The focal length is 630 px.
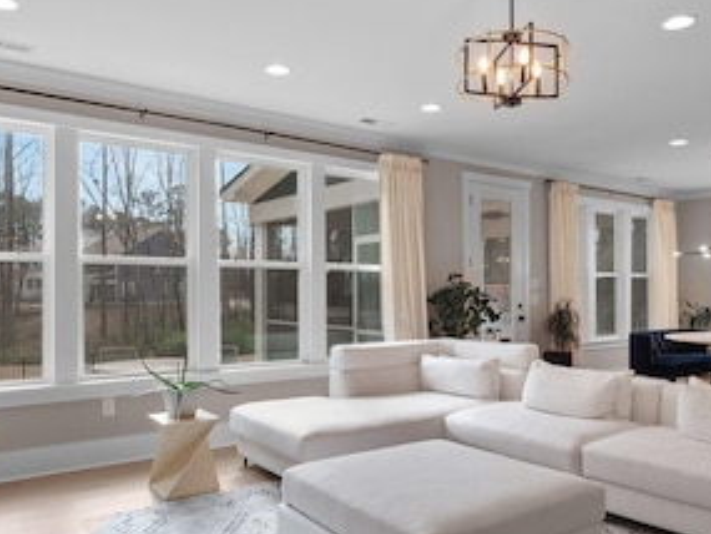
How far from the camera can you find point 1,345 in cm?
420

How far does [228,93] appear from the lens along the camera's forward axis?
467 cm

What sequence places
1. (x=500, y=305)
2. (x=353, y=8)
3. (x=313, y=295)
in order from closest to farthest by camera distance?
1. (x=353, y=8)
2. (x=313, y=295)
3. (x=500, y=305)

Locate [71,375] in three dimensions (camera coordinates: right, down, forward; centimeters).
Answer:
(-194, 76, 427)

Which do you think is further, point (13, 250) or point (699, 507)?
point (13, 250)

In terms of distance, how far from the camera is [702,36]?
3.63m

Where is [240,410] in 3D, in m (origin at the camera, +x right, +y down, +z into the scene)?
(-0.76, 0.97, 4.14)

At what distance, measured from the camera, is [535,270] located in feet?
23.8

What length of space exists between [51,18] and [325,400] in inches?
112

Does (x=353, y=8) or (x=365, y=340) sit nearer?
(x=353, y=8)

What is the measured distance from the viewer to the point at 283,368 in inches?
208

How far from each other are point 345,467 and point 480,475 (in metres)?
0.58

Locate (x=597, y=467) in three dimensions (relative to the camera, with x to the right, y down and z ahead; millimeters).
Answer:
(1240, 1040, 3131)

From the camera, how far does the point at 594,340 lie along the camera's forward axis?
7988 millimetres

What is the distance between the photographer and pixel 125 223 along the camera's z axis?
4696 millimetres

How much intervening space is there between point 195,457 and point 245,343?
1.62 m

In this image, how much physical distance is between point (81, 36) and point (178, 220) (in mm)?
1598

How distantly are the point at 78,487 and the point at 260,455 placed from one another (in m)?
1.12

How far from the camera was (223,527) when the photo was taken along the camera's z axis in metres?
3.15

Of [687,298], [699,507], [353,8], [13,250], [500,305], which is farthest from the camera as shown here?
[687,298]

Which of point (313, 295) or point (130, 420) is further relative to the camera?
point (313, 295)

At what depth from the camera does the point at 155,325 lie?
476cm

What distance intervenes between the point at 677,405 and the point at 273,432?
2310 millimetres
